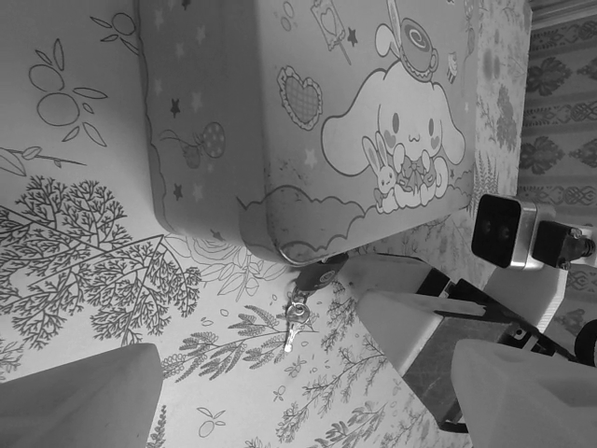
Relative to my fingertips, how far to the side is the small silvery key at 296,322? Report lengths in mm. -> Left by 6 mm.
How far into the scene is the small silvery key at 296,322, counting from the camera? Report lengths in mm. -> Roughly 223 mm.
